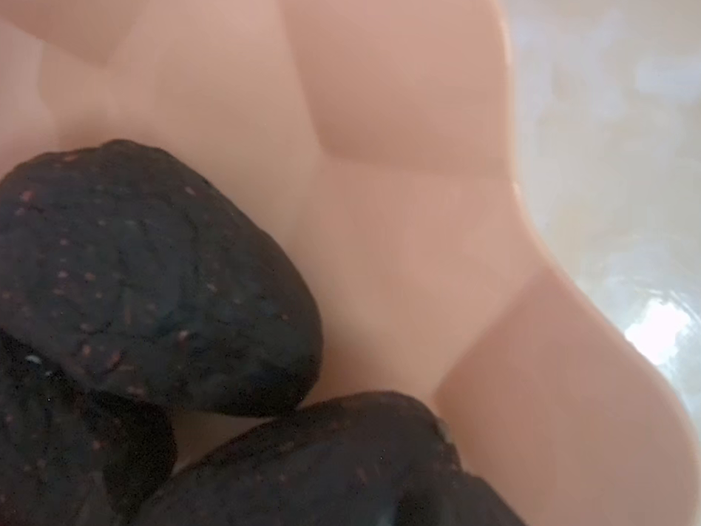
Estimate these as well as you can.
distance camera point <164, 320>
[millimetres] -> around 101 millimetres
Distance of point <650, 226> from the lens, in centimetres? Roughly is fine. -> around 17 centimetres
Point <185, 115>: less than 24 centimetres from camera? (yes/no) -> yes
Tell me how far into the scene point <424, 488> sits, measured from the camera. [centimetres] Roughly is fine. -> around 11 centimetres
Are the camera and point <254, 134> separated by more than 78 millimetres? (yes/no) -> yes
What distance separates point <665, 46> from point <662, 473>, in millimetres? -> around 119 millimetres
